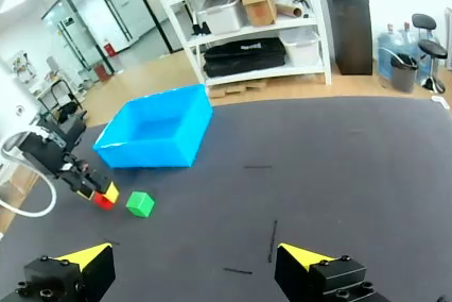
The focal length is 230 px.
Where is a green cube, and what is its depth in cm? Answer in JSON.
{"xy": [140, 203], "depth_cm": 35.1}
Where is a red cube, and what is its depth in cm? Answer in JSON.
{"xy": [102, 201], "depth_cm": 40.0}
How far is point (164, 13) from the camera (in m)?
3.03
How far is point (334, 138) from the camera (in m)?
0.32
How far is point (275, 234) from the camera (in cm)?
26.5
